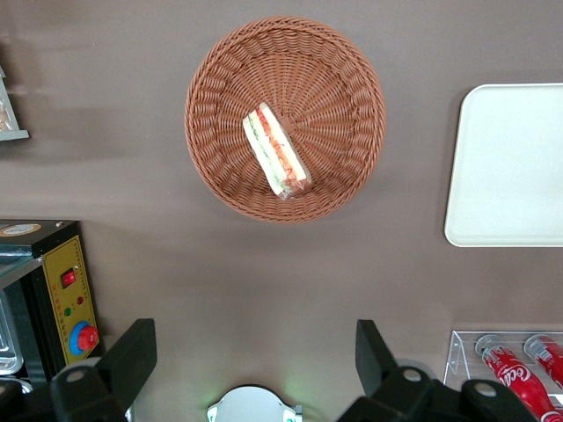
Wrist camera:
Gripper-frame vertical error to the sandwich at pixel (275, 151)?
The gripper should go 9 centimeters up.
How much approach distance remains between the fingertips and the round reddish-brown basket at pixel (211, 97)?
39 centimeters or so.
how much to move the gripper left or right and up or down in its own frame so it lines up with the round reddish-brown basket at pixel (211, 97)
Shift 10 centimeters left and 17 centimeters up.
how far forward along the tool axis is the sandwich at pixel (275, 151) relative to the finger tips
33 centimeters forward.
